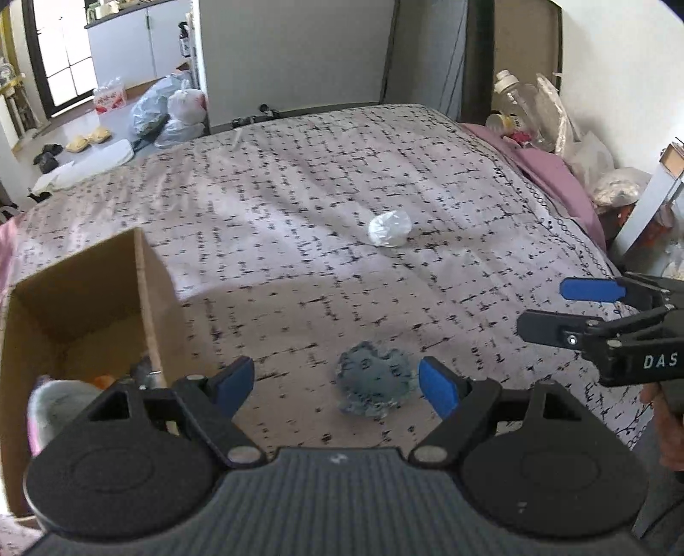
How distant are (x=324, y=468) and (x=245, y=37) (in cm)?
152.7

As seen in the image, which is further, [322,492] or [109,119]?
[109,119]

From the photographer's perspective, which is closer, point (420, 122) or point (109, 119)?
point (420, 122)

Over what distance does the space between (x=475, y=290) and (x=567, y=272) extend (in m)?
0.162

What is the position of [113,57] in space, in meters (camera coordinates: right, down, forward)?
(-1.681, -1.708, 1.459)

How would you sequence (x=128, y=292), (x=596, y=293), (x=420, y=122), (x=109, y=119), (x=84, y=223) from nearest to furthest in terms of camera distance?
1. (x=596, y=293)
2. (x=128, y=292)
3. (x=84, y=223)
4. (x=420, y=122)
5. (x=109, y=119)

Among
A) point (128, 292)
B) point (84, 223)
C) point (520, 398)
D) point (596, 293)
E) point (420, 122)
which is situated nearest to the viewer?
point (520, 398)

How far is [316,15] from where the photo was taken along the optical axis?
1.052 metres

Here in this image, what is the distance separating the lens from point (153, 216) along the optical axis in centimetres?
36.6

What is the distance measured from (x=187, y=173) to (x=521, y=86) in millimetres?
756

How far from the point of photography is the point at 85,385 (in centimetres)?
15.5

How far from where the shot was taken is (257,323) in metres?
0.287

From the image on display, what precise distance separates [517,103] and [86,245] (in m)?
0.913

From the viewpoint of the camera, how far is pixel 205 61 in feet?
3.413

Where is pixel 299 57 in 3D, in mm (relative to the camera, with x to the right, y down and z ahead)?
(-182, -1074, 1213)

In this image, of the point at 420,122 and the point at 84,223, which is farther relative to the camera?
the point at 420,122

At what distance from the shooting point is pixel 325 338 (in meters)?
0.282

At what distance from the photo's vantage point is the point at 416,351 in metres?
0.278

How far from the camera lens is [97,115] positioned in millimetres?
1610

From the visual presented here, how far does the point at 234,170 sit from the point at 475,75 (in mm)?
606

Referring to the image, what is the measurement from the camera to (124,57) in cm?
150.9

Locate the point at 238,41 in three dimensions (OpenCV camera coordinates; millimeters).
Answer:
(-432, -1057, 1028)

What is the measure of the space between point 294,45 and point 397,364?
4.903ft
